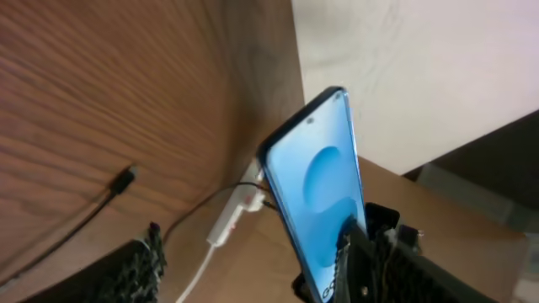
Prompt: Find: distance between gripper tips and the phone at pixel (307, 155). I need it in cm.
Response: 7.2 centimeters.

